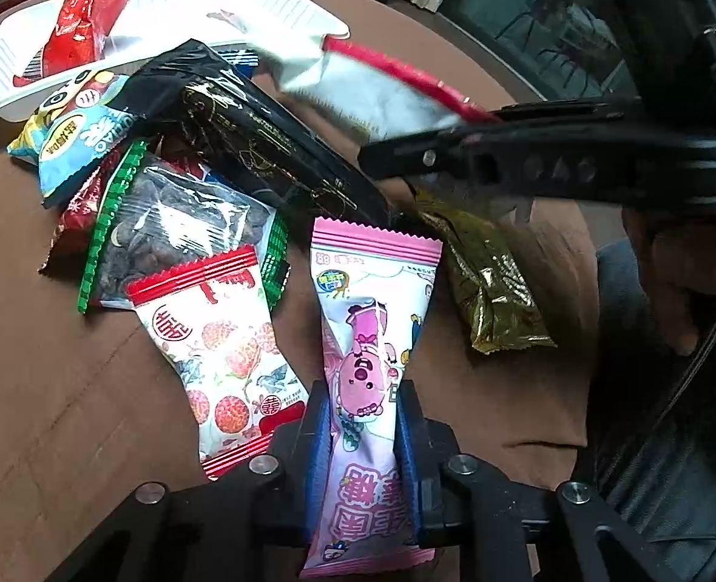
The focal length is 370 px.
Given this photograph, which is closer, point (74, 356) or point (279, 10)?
point (74, 356)

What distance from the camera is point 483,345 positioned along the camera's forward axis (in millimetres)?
169

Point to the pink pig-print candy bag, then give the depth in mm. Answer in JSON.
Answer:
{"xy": [368, 394], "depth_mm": 101}

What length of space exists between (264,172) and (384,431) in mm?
114

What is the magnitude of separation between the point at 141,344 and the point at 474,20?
299.2 cm

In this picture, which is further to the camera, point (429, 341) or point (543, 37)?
point (543, 37)

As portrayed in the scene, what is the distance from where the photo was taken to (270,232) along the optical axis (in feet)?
0.512

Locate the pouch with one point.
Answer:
[374, 91]

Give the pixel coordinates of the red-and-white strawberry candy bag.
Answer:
(222,346)

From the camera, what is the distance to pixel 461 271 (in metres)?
0.183

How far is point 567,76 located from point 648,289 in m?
2.918

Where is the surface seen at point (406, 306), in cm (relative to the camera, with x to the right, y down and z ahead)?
(1.5, 0.5, 12.1)

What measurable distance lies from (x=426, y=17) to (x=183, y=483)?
2752 millimetres

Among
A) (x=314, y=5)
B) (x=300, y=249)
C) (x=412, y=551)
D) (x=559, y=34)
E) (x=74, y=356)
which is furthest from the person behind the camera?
(x=559, y=34)

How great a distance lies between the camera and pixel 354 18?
0.392 meters

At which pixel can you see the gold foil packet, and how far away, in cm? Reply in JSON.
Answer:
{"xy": [489, 285], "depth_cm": 18.1}

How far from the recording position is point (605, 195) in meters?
0.089

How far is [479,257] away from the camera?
190 mm

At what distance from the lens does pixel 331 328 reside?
0.115 m

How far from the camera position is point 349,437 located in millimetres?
97

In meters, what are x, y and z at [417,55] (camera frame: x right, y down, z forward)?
(0.070, -0.282, 0.386)
